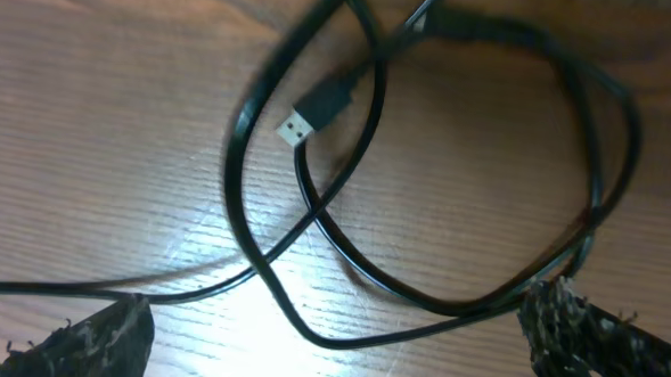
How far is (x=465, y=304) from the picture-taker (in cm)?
17.8

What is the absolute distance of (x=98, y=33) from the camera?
0.17m

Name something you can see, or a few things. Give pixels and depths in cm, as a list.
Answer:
- USB plug (309, 115): 16.0 cm

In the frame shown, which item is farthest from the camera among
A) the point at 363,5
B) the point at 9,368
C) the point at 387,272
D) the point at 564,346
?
the point at 387,272

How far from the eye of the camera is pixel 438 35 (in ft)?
0.52

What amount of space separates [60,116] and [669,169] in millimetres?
278

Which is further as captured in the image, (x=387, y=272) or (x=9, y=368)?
(x=387, y=272)

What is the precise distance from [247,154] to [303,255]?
0.06 metres

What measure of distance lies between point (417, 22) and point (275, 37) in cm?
6.2

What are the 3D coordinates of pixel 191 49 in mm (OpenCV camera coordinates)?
(-65, -63, 165)

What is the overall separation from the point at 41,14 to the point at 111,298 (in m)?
0.14

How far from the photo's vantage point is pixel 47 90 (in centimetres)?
17.1

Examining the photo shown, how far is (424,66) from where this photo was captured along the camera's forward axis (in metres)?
0.16

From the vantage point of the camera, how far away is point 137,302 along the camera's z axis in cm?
8.7

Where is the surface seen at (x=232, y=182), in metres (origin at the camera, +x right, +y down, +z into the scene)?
(-0.049, -0.003, 0.174)

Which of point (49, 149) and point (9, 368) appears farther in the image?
point (49, 149)

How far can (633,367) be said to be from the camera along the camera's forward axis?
0.202 ft

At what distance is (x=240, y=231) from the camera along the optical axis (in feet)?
0.58
